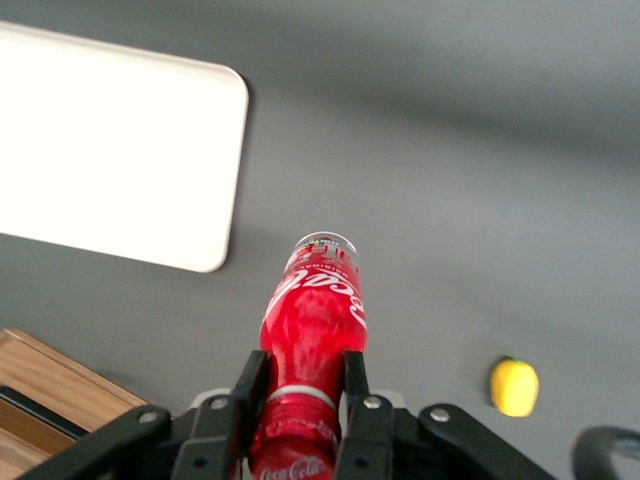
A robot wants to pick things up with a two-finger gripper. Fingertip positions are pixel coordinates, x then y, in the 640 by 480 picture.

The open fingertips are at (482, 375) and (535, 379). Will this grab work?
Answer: Yes

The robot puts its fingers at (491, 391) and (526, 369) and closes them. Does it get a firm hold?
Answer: No

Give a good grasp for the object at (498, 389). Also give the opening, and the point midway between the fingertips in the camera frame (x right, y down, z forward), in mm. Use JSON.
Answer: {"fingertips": [[483, 397], [534, 363]], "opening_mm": 87, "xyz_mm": [263, 201, 548]}

